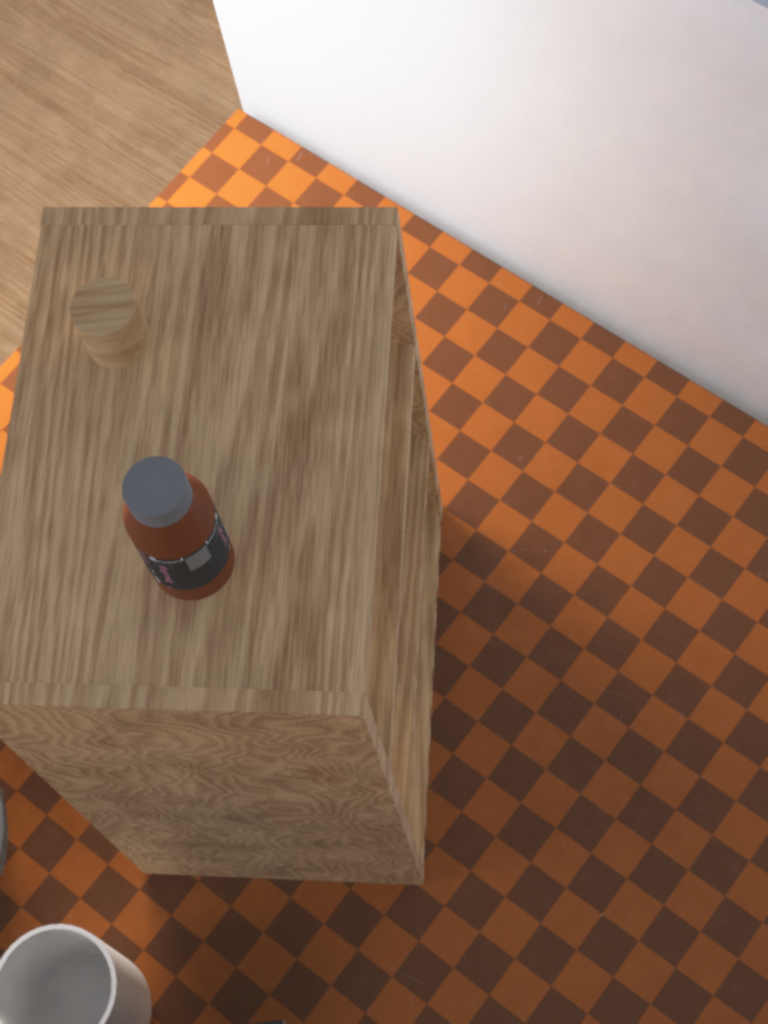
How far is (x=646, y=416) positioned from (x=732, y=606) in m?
0.166

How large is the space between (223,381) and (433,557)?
1.340ft

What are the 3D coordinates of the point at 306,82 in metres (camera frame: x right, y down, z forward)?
(-0.062, -0.346, 1.379)

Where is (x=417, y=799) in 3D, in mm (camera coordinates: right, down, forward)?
(24, 202, 1202)

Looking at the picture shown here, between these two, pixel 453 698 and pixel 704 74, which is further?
pixel 453 698

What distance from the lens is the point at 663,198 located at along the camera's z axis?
46.02 inches

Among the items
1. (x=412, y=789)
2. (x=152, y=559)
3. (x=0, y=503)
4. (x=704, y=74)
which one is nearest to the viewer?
(x=152, y=559)

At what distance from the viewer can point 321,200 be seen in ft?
4.672

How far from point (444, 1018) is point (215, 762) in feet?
1.119

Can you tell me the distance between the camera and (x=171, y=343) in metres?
0.910

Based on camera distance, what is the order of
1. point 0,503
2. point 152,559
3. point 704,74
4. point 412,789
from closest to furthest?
1. point 152,559
2. point 0,503
3. point 704,74
4. point 412,789

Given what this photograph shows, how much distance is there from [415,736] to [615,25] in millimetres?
504

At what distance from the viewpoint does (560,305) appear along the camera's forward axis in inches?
53.68

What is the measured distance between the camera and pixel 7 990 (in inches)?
43.62

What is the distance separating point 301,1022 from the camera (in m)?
1.160

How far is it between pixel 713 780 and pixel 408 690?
250mm

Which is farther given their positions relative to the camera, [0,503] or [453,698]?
[453,698]

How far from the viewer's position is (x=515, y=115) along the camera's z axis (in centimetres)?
120.8

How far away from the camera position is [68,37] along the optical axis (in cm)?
238.8

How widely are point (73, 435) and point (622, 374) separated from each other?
56.5 cm

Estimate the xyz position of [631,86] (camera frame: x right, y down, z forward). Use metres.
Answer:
(0.157, -0.271, 1.087)

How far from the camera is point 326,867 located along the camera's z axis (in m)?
1.154
